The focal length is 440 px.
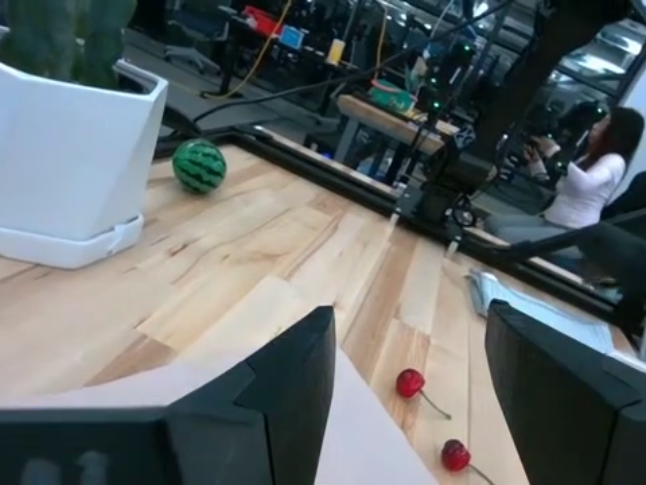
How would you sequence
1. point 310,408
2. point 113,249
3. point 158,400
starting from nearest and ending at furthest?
point 310,408 → point 158,400 → point 113,249

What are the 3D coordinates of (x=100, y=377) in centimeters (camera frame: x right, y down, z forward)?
(-13.5, 8.2, 27.8)

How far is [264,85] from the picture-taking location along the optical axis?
14.159 feet

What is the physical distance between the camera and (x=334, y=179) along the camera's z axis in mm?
755

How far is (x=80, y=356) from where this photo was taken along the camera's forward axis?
0.287m

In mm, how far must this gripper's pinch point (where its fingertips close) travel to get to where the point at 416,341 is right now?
341

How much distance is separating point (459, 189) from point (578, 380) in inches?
26.32

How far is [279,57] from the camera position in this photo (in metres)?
4.208

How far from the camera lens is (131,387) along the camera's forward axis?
0.910 feet

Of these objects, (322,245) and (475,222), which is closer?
(322,245)

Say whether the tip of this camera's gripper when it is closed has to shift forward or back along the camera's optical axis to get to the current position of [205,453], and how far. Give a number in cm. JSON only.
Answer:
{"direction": "back", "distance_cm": 6.5}

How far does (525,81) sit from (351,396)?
0.485 metres

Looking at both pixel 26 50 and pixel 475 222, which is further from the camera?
pixel 475 222

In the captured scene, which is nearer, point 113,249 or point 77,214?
point 77,214

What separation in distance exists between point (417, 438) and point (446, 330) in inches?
6.87

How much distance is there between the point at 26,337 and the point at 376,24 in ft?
13.652

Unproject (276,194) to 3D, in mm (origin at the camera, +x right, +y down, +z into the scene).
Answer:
(-65, -69, 641)

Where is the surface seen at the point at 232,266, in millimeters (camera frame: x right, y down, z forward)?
(-87, 23, 436)

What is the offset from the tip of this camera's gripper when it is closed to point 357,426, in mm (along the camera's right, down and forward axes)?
(3, 111, 199)

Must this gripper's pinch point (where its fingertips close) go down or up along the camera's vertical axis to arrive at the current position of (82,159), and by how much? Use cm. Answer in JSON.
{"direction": "up", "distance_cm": 7.6}

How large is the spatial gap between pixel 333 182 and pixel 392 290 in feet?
0.959

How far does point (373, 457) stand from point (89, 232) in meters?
0.266

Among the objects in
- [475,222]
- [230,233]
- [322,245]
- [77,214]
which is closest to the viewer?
[77,214]

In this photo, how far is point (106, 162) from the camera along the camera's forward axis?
32.4cm

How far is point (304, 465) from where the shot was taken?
78mm

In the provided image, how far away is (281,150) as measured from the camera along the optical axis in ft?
2.599

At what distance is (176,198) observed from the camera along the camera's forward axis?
1.694 ft
